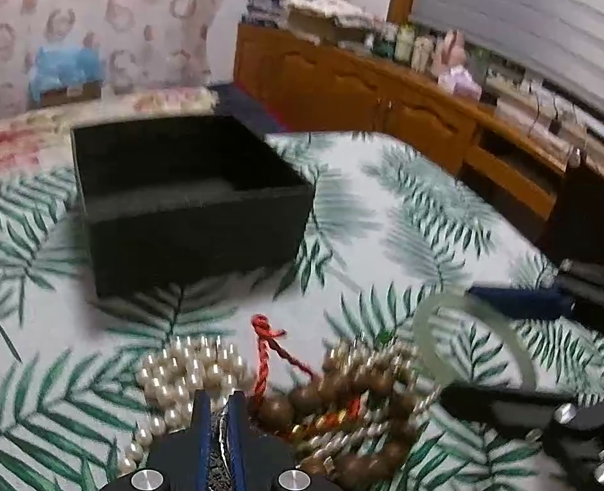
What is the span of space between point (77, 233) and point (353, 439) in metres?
0.211

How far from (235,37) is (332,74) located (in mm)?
834

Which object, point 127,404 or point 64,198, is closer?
point 127,404

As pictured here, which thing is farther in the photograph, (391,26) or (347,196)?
(391,26)

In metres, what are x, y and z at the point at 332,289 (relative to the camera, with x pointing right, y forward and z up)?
(0.020, 0.250, -0.027)

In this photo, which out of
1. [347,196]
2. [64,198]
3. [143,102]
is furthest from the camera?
[143,102]

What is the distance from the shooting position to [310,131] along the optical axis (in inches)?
73.89

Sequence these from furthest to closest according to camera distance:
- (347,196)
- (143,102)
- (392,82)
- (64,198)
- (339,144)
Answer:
(392,82)
(143,102)
(339,144)
(347,196)
(64,198)

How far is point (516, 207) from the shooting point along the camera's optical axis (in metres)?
1.399

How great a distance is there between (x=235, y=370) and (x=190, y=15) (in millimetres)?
2202

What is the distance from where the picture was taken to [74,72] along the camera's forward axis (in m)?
1.579

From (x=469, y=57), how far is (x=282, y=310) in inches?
67.08

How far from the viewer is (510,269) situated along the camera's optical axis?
0.338 metres

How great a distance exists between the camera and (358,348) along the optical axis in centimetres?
21.5

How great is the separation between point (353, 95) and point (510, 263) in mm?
1424

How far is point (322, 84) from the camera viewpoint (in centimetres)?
173.1

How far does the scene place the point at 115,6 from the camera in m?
1.596

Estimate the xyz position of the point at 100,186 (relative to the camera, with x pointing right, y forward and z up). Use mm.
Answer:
(-148, 267, 48)

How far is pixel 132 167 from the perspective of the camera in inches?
10.91

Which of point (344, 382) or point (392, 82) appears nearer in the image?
point (344, 382)

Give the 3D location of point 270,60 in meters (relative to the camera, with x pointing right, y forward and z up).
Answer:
(-0.123, 1.964, 0.996)

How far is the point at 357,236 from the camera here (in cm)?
30.5

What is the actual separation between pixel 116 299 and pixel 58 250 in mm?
61
